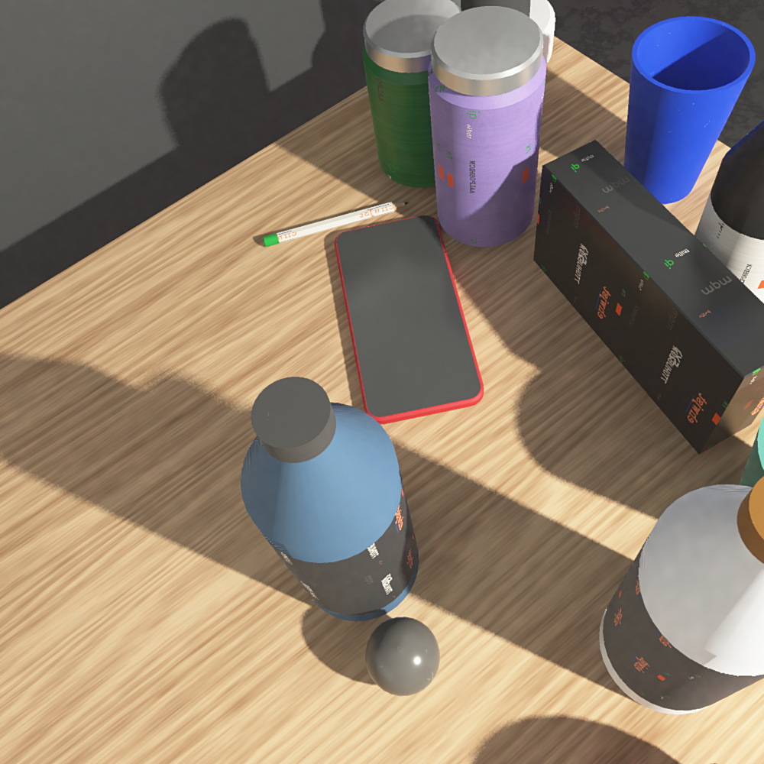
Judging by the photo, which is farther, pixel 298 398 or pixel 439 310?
pixel 439 310

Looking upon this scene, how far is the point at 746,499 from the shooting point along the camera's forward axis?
0.24 m

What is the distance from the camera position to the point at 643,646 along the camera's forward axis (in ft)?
1.06

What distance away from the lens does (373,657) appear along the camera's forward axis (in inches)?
15.17

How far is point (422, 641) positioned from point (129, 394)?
10.40 inches

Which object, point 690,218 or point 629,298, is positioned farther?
point 690,218

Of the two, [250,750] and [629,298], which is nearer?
[250,750]

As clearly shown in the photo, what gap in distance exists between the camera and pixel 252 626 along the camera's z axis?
1.421ft

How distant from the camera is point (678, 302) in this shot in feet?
1.32

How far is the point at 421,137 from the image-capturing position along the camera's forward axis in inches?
21.00

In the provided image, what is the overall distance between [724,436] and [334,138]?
0.37 m

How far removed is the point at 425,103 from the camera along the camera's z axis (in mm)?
509

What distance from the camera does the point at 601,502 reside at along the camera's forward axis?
446 millimetres

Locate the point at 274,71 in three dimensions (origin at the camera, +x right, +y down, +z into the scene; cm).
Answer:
(-10.9, -31.6, 78.1)

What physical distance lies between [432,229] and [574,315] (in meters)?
0.12

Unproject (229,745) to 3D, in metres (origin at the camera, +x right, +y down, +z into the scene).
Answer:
(-0.080, 0.191, 0.404)

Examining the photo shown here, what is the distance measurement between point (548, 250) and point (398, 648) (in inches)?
10.77
